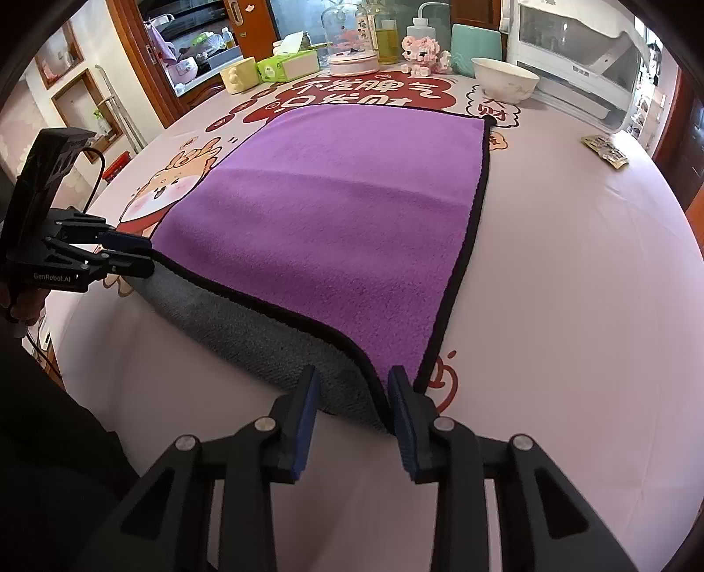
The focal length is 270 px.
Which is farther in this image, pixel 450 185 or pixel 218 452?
pixel 450 185

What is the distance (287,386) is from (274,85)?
2.091 feet

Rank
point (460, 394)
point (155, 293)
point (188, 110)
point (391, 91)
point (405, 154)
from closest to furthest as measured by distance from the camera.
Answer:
point (460, 394)
point (155, 293)
point (405, 154)
point (391, 91)
point (188, 110)

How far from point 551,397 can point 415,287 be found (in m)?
0.105

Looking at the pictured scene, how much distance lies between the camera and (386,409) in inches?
4.45

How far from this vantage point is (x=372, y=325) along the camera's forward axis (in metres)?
0.145

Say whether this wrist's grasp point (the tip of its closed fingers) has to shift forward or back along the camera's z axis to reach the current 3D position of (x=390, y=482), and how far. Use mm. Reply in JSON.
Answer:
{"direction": "back", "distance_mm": 18}

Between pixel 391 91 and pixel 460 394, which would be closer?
pixel 460 394

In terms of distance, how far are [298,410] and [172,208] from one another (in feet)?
0.903

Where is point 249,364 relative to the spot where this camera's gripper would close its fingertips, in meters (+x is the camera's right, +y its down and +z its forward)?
(-0.061, -0.001, 0.014)

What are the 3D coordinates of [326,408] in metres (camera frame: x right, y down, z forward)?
(-0.013, 0.053, 0.128)

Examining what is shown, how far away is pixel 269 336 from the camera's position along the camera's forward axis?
143mm

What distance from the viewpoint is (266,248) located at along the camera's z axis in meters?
0.181

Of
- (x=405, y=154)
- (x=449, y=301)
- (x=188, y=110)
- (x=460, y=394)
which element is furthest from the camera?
(x=188, y=110)

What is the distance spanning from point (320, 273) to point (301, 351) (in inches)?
2.07

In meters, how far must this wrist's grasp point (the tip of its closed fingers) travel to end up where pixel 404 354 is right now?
0.028

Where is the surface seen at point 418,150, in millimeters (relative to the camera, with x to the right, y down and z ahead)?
(62, -144, 220)

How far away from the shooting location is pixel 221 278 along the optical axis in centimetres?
17.4

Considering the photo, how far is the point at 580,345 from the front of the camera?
0.404 feet

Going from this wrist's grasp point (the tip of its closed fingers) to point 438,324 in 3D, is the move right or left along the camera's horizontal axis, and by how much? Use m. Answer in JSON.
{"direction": "right", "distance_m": 0.045}

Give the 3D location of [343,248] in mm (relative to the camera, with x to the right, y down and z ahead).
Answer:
(-6, -35, 173)

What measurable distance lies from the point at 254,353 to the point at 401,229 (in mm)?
122

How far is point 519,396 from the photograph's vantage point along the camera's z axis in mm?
119

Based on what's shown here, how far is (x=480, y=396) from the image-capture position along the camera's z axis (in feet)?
0.406

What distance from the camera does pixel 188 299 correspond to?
16.7 centimetres

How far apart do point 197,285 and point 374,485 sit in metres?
0.169

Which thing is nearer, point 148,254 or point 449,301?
point 449,301
